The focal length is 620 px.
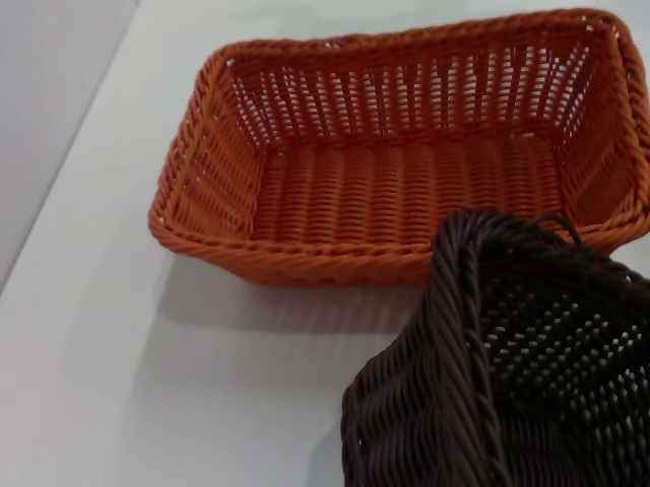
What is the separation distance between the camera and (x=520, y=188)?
1.490 ft

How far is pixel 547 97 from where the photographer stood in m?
0.462

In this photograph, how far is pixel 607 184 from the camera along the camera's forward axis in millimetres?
383

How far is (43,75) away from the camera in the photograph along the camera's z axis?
554mm

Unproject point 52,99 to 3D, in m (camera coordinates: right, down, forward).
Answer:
(-0.241, -0.133, 0.568)

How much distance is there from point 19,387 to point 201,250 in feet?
0.609

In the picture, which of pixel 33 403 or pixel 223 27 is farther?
pixel 223 27

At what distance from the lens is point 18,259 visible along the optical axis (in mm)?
513

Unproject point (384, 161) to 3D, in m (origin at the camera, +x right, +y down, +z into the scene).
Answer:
(0.053, -0.068, 0.496)

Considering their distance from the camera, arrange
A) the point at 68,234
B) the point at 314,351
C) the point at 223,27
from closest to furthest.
the point at 314,351 → the point at 68,234 → the point at 223,27

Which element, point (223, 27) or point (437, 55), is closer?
point (437, 55)

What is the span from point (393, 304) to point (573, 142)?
177mm

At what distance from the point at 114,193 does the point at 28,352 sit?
157 mm

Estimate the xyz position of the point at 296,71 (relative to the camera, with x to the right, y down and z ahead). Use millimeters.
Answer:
(-17, -134, 476)

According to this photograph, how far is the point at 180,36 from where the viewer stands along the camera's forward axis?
0.674 metres

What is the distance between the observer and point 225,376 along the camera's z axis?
1.365ft

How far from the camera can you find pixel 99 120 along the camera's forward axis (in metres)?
0.612

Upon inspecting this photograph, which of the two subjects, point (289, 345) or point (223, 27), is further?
point (223, 27)

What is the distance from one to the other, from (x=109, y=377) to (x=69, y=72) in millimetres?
315

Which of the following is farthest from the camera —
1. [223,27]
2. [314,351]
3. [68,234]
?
[223,27]

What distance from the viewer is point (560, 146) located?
1.530 feet

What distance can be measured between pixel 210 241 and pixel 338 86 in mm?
182

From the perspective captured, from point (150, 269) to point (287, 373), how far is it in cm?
15.1
